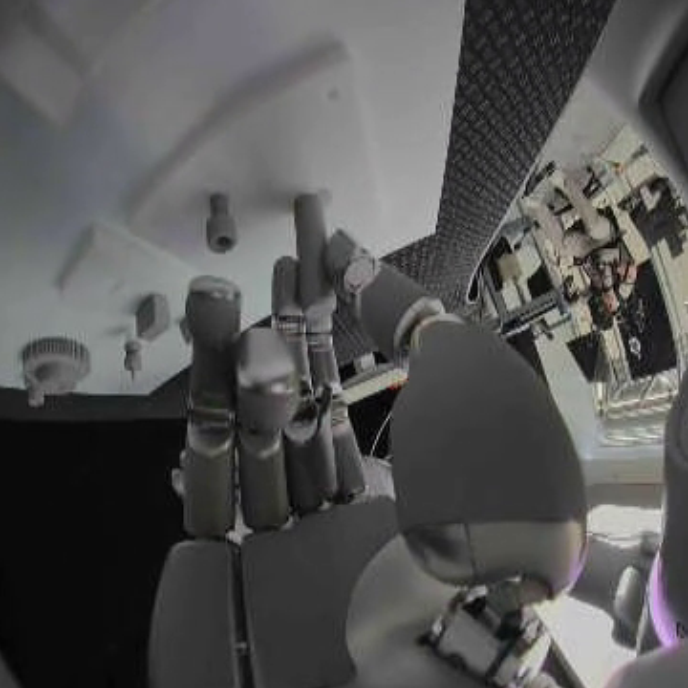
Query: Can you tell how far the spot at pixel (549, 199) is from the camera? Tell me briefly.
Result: 176.2 cm from the camera.
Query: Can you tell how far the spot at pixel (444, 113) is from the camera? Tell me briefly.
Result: 10.8 cm from the camera.
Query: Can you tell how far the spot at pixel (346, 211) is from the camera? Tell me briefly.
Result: 15.6 cm from the camera.
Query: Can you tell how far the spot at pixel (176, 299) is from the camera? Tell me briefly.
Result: 15.3 cm from the camera.
